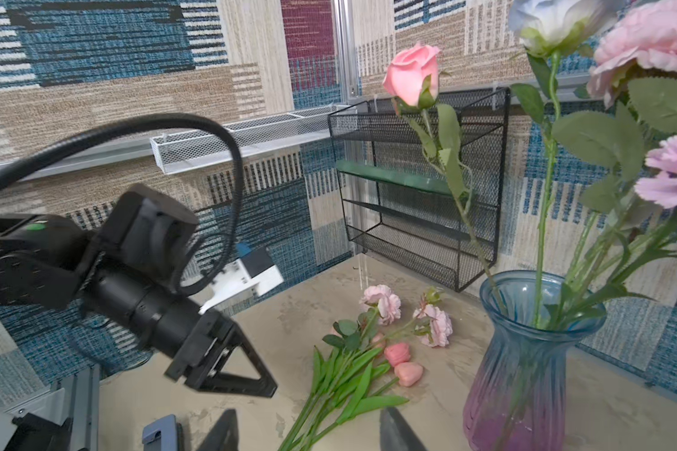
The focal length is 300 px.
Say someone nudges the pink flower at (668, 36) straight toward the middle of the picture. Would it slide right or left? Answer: Left.
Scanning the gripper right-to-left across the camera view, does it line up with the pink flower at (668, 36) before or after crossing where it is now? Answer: Before.
